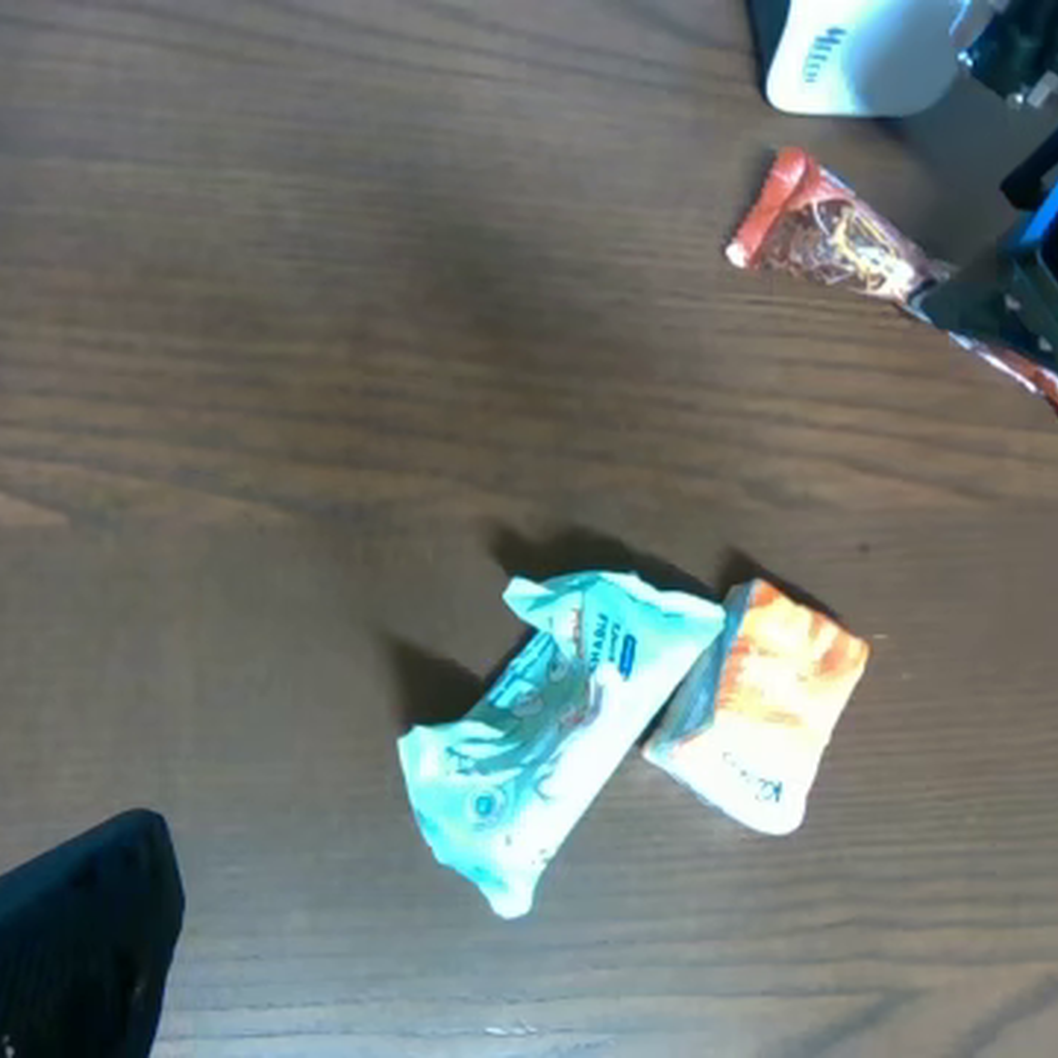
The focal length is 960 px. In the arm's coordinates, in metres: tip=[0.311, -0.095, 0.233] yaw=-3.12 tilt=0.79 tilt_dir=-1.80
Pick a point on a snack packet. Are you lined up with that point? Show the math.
Snack packet: at (506, 768)
Going straight down, the gripper lands at: (464, 838)
Error right in the picture ≈ 0.012 m
Error up in the picture ≈ 0.021 m
Picture right, in the arm's axes = (cos(yaw), sin(yaw)) = (cos(-3.12), sin(-3.12)) = (-1.000, -0.022)
Picture up, in the arm's axes = (-sin(yaw), cos(yaw)) = (0.022, -1.000)
Move = error right × picture right + error up × picture up = 0.012 × (-1.000, -0.022) + 0.021 × (0.022, -1.000) = (-0.012, -0.021) m
Target = tip + move = (0.311, -0.095) + (-0.012, -0.021) = (0.299, -0.116) m
Distance to move = √((-0.012)² + (-0.021)²) = 0.024 m
Lined up (within 0.02 m)? 0.024 ≥ 0.02, so no
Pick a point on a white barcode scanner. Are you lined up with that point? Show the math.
White barcode scanner: at (859, 57)
Going straight down, the gripper lands at: (464, 838)
Error right in the picture ≈ 0.148 m
Error up in the picture ≈ 0.316 m
Picture right, in the arm's axes = (cos(yaw), sin(yaw)) = (cos(-3.12), sin(-3.12)) = (-1.000, -0.022)
Picture up, in the arm's axes = (-sin(yaw), cos(yaw)) = (0.022, -1.000)
Move = error right × picture right + error up × picture up = 0.148 × (-1.000, -0.022) + 0.316 × (0.022, -1.000) = (-0.141, -0.319) m
Target = tip + move = (0.311, -0.095) + (-0.141, -0.319) = (0.170, -0.414) m
Distance to move = √((-0.141)² + (-0.319)²) = 0.349 m
Lined up (within 0.02 m)? 0.349 ≥ 0.02, so no
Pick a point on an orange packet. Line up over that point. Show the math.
Orange packet: at (812, 233)
Going straight down, the gripper lands at: (464, 838)
Error right in the picture ≈ 0.136 m
Error up in the picture ≈ 0.247 m
Picture right, in the arm's axes = (cos(yaw), sin(yaw)) = (cos(-3.12), sin(-3.12)) = (-1.000, -0.022)
Picture up, in the arm's axes = (-sin(yaw), cos(yaw)) = (0.022, -1.000)
Move = error right × picture right + error up × picture up = 0.136 × (-1.000, -0.022) + 0.247 × (0.022, -1.000) = (-0.131, -0.250) m
Target = tip + move = (0.311, -0.095) + (-0.131, -0.250) = (0.180, -0.345) m
Distance to move = √((-0.131)² + (-0.250)²) = 0.282 m
Lined up before the move (within 0.02 m)? 0.282 ≥ 0.02, so no
